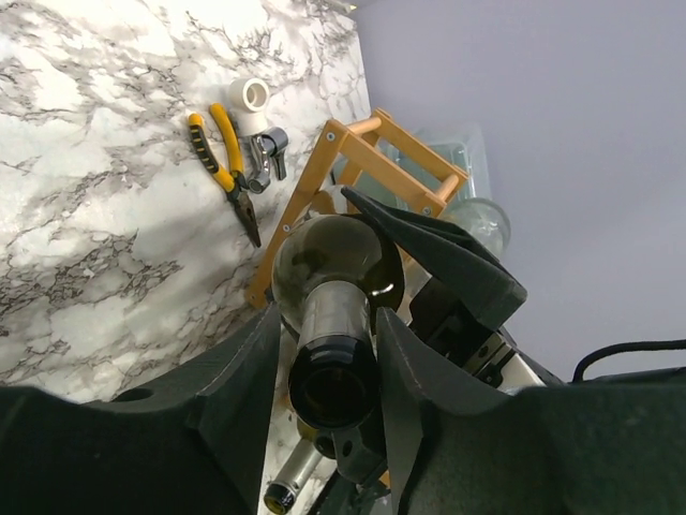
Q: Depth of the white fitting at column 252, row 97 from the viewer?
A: Approximately 0.458 m.
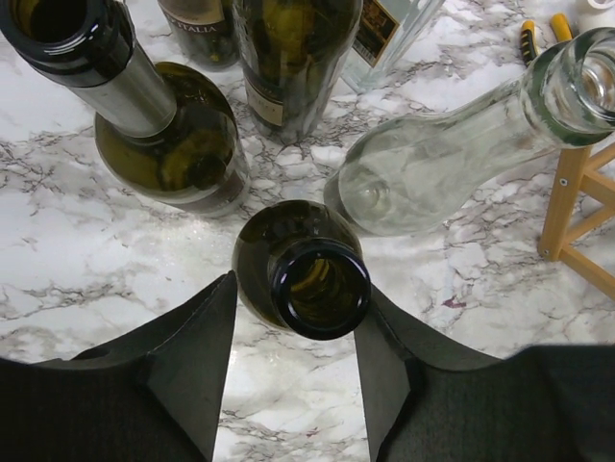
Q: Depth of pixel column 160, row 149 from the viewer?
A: Approximately 0.178 m.
